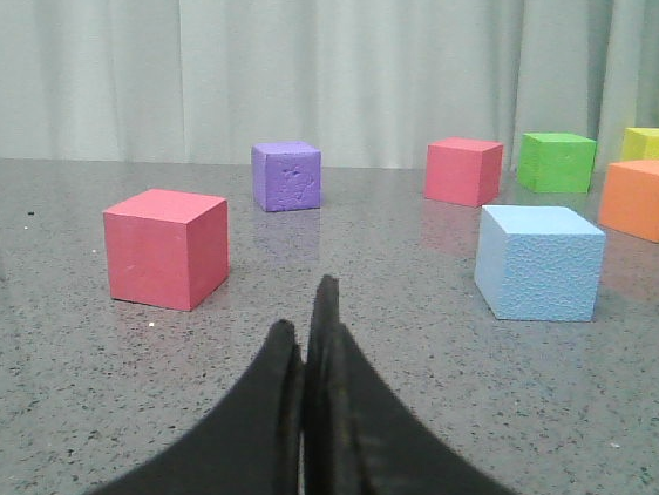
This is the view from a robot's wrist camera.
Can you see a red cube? Yes
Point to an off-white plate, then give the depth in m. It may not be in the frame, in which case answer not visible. not visible
